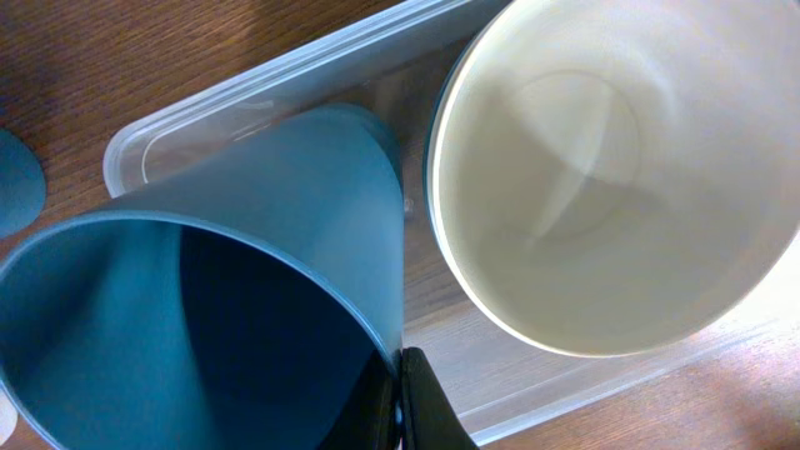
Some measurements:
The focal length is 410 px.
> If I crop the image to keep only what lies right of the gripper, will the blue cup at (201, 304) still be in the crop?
no
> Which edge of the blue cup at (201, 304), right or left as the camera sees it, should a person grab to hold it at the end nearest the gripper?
right
